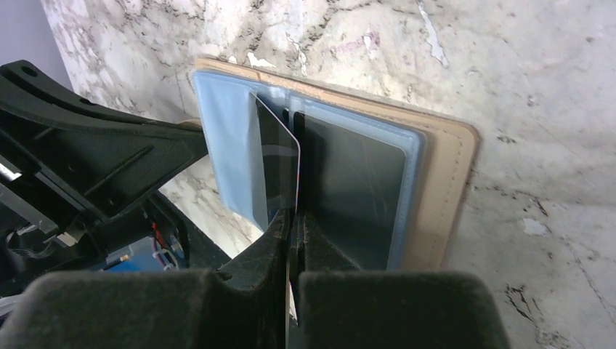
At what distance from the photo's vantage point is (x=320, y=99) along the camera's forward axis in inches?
5.10

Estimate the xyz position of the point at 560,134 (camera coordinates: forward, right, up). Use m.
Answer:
(0.079, 0.063, 0.011)

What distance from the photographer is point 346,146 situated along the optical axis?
12.6 cm

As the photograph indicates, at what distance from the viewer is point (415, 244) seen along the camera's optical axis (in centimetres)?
12.2

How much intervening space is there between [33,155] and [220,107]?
0.104 meters

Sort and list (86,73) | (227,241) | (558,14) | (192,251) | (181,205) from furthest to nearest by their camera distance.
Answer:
(86,73)
(192,251)
(181,205)
(227,241)
(558,14)

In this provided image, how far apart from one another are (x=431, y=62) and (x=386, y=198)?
0.051m

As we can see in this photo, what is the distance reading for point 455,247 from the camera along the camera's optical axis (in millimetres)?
112

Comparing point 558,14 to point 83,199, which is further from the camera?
point 83,199

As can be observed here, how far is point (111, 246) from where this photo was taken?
36.2 centimetres

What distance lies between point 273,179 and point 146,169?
9.1cm

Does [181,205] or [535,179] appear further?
[181,205]

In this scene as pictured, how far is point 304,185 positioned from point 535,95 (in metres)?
0.099

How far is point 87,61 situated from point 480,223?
45.3 cm

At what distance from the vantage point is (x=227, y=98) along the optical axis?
0.567 ft

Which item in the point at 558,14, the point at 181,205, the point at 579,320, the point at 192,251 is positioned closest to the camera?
the point at 558,14

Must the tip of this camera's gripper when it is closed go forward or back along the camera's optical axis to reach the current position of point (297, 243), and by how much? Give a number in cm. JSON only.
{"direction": "back", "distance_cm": 4.9}

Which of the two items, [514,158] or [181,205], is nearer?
[514,158]

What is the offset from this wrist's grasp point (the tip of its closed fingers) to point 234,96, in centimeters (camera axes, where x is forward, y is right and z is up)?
(1.8, -3.4, 6.1)

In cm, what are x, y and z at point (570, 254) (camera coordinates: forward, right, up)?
(8.7, 7.3, -2.2)

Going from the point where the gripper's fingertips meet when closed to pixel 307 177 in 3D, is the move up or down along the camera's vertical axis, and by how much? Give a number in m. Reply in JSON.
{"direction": "up", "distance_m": 0.018}

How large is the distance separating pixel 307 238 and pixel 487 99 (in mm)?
67

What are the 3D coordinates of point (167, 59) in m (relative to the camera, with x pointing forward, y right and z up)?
(0.220, -0.101, 0.083)

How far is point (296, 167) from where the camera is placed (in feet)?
0.485

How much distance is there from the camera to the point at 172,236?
0.356 metres

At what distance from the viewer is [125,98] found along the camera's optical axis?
0.323 metres

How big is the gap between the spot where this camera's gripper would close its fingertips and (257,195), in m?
0.046
